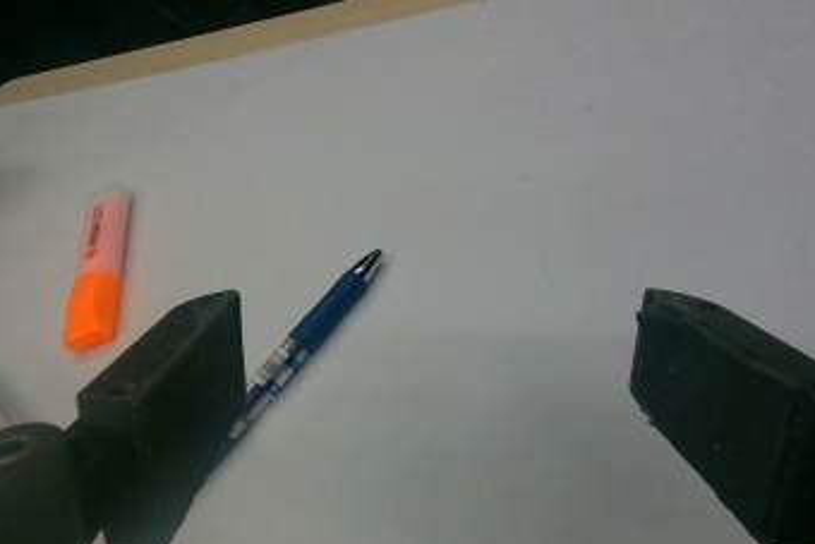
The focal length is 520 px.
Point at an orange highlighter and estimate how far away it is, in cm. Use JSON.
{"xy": [92, 305], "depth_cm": 26.0}
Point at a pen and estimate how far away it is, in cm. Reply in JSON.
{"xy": [308, 336], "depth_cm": 21.0}
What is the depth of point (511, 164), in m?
0.240
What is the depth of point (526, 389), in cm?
17.7
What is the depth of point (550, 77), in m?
0.266
